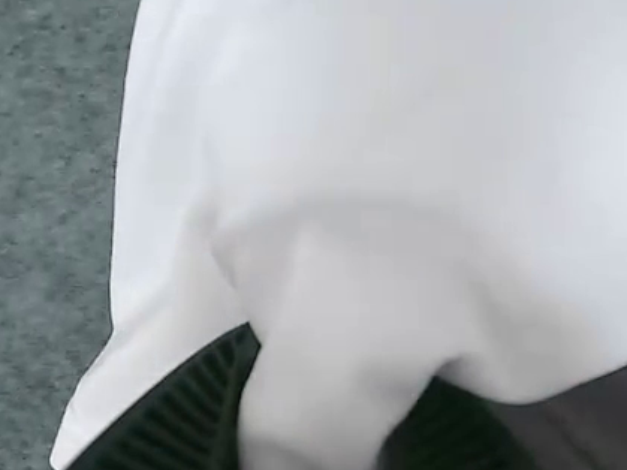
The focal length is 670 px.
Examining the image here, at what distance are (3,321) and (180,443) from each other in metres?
0.174

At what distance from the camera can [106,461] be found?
0.303ft

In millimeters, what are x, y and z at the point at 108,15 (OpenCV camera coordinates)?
(-74, -80, 252)

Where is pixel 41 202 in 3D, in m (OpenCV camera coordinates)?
(-0.097, -0.011, 0.248)

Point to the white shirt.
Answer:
(466, 142)

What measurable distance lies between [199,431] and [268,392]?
0.046 ft

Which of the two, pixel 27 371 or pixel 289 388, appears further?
pixel 27 371

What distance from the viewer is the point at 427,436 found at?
0.100 meters

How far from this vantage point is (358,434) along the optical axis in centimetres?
10.7

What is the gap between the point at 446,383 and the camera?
11.3 centimetres

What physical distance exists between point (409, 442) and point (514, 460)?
0.59 inches

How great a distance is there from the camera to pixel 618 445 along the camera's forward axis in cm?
19.5

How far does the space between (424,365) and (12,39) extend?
21.1 centimetres

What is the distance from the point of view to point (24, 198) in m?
0.249

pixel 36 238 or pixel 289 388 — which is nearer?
pixel 289 388

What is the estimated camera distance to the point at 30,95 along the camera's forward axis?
251mm

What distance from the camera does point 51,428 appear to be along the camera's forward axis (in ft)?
0.800
